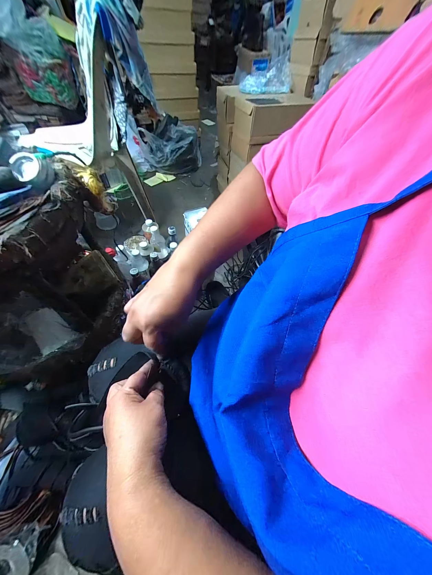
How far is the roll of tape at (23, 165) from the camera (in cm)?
33.2
